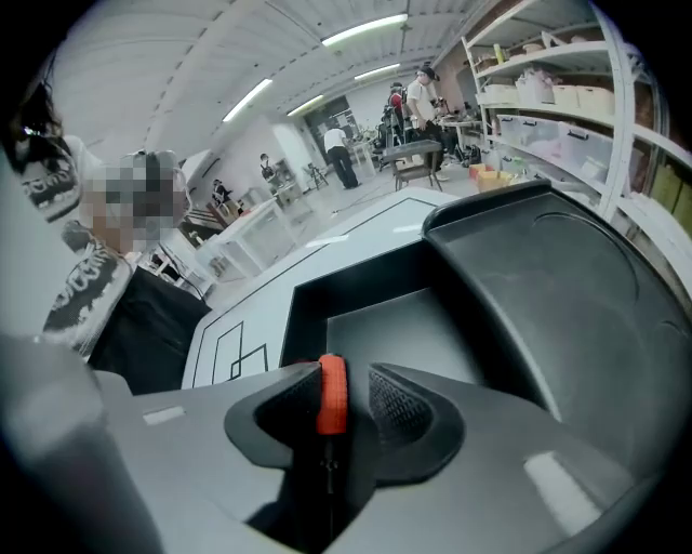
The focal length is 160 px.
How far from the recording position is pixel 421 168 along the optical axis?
1.75 m

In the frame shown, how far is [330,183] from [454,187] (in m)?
3.78

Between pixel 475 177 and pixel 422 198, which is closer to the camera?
pixel 422 198

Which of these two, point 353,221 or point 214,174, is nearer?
point 353,221

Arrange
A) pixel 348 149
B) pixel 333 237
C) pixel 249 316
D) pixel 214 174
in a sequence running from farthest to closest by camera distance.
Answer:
pixel 214 174 → pixel 348 149 → pixel 333 237 → pixel 249 316

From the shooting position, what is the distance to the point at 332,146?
2603mm

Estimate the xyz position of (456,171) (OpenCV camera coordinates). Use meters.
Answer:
(1.899, -1.883, 2.165)

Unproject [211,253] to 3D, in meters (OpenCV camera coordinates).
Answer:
(-2.686, -0.555, 2.705)

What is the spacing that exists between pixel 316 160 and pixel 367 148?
12.015ft

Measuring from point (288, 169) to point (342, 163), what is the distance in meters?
2.79

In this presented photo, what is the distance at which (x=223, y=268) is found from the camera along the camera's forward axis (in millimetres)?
3059

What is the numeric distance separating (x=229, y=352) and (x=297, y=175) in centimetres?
607.0

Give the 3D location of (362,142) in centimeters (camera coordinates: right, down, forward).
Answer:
(36.9, -303.4, 291.9)

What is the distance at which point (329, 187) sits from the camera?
4231 millimetres

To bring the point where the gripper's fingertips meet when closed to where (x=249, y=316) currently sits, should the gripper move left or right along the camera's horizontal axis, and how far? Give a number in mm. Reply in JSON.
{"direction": "left", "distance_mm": 157}

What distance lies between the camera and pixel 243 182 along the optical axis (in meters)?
4.70

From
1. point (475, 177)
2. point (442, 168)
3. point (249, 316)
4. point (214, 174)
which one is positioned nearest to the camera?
point (249, 316)

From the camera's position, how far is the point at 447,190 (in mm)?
1857

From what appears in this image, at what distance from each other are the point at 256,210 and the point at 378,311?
1718mm

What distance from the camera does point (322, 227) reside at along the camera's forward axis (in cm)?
252.6

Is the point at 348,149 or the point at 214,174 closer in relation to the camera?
the point at 348,149

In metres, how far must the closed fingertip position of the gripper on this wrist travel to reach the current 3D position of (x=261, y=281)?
0.26

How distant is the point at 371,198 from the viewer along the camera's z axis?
8.427ft

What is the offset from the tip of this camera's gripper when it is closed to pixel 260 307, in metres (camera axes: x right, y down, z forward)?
(-0.137, -0.009, 0.148)

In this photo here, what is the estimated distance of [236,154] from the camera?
155.27 inches

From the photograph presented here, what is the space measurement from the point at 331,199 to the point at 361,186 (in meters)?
0.72

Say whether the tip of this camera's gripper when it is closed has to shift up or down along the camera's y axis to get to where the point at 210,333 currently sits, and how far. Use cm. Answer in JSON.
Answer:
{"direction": "down", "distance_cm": 5.4}
